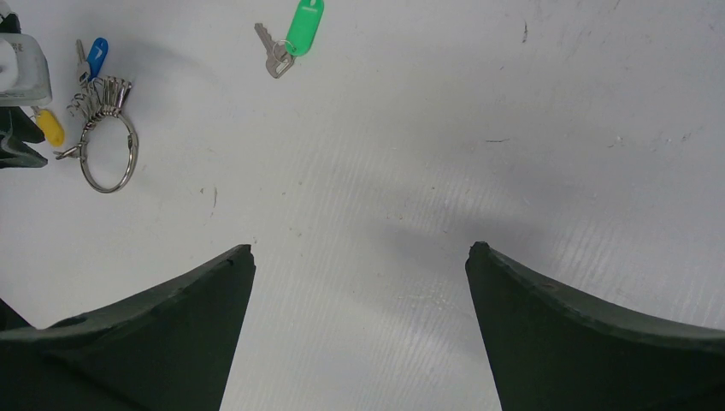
(1) Is the silver key at x=84, y=68 located left or right of the gripper in the camera view?
1. left
2. right
Solution: 1.
(2) Would the yellow-headed key at x=51, y=128 have to shift to the right or to the left to be centred horizontally in the shot?
1. right
2. left
Solution: 1.
(3) Does the green key at x=297, y=29 have to be shifted right or left in the frame to come in line with the gripper?
1. right
2. left
Solution: 1.
(4) For reaching the green key at x=297, y=29, does the yellow-headed key at x=51, y=128 go up or down in the picture?
1. down
2. up
Solution: 2.
